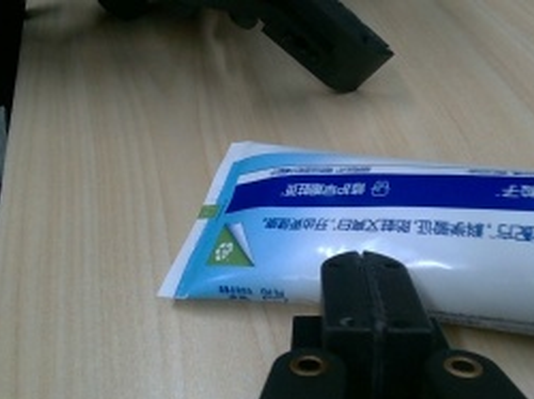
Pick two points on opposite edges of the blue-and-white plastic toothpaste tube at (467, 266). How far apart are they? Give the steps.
True size ≈ 4.0 cm
Opposite edges: (463, 323), (476, 168)
Size in the image = √((476 − 463)² + (323 − 168)²) = 156 px
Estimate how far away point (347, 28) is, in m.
0.154
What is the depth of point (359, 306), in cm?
8.0
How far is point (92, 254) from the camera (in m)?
0.153
